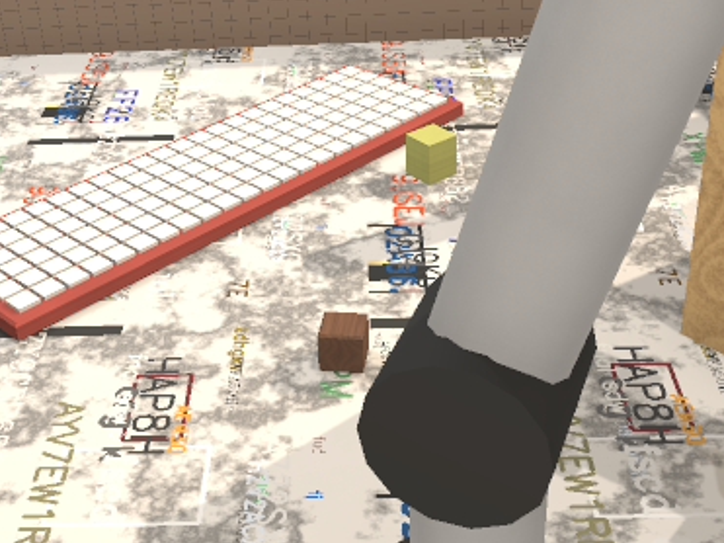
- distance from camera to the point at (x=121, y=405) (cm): 69.3
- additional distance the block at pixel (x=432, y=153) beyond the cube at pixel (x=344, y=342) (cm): 19.6
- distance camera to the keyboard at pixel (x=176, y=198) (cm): 86.9
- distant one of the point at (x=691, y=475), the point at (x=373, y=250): point at (x=373, y=250)
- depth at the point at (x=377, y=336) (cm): 74.6
